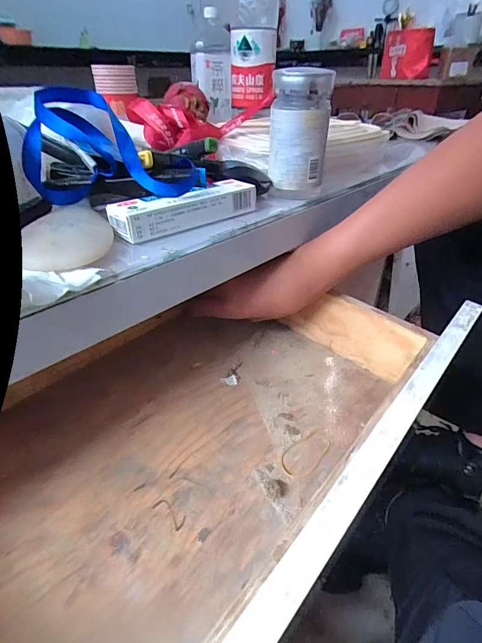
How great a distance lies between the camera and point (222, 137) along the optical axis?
1.450ft

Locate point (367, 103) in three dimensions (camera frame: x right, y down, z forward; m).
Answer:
(0.806, -1.392, 2.362)

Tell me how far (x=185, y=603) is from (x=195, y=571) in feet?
0.06

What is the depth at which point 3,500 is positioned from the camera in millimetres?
281

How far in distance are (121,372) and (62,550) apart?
0.568 ft

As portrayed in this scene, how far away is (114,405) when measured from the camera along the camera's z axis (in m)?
0.36

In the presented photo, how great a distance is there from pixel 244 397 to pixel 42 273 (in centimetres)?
22.4

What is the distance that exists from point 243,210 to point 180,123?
0.537 feet

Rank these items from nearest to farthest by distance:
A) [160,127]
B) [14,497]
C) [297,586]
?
1. [297,586]
2. [14,497]
3. [160,127]

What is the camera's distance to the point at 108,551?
0.26 metres

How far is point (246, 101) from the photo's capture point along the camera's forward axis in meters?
0.68

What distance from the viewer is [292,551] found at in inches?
6.65

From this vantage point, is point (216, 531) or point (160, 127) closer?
point (216, 531)

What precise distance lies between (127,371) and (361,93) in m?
2.53

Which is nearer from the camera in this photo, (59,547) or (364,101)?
(59,547)

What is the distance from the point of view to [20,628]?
0.22 meters

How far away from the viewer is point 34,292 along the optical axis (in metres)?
0.20

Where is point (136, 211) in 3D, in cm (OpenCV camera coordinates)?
(-7.6, -8.0, 26.9)

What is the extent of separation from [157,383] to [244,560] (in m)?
0.19

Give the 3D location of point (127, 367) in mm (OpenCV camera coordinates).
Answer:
(-122, 50, 399)

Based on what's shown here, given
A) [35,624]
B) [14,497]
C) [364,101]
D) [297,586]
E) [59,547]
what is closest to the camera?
[297,586]

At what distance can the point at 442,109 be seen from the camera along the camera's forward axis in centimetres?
223.5
